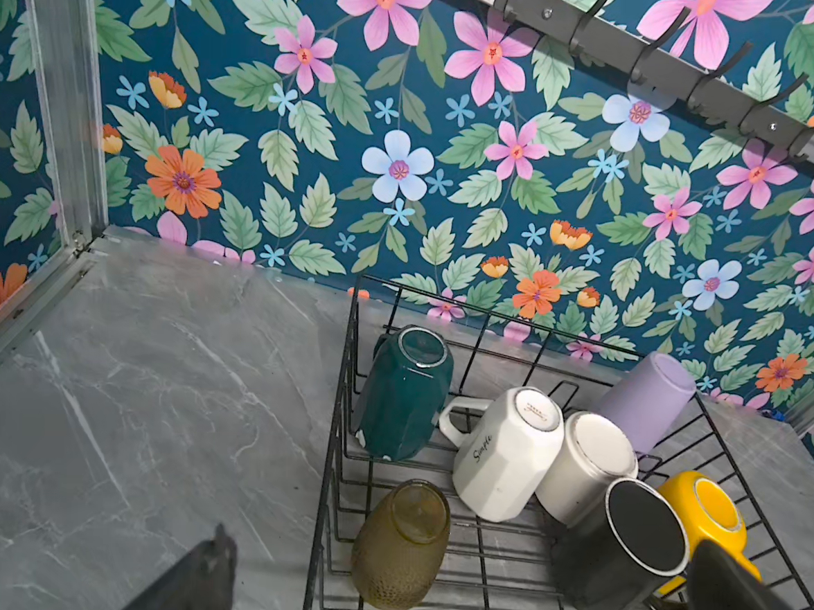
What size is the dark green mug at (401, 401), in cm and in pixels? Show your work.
True span ~ 12.8 cm
Opposite edges: (382, 458), (426, 328)
Span in pixels = sqrt((426 - 382)**2 + (458 - 328)**2) = 137 px
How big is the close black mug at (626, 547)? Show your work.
True span ~ 12.0 cm
Opposite edges: (574, 605), (667, 503)
Span in pixels = sqrt((667 - 574)**2 + (605 - 503)**2) = 138 px
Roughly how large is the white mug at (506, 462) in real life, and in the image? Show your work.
True span ~ 11.2 cm
Opposite edges: (497, 398), (515, 516)
Span in pixels = sqrt((515 - 497)**2 + (516 - 398)**2) = 119 px
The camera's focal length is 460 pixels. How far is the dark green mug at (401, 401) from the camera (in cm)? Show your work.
Depth = focal length * true span / span in pixels = 460 * 12.8 / 137 = 43.0 cm
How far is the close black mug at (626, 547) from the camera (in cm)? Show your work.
Depth = focal length * true span / span in pixels = 460 * 12.0 / 138 = 40.0 cm
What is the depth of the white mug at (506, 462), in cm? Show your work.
Depth = focal length * true span / span in pixels = 460 * 11.2 / 119 = 43.3 cm
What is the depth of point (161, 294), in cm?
53.2
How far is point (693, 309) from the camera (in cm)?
74.4
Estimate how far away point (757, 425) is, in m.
0.821
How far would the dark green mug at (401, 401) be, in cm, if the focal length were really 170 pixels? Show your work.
Depth = focal length * true span / span in pixels = 170 * 12.8 / 137 = 15.9 cm
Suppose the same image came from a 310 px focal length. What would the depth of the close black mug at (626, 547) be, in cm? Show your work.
Depth = focal length * true span / span in pixels = 310 * 12.0 / 138 = 27.0 cm
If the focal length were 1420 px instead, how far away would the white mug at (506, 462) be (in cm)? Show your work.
Depth = focal length * true span / span in pixels = 1420 * 11.2 / 119 = 133.6 cm
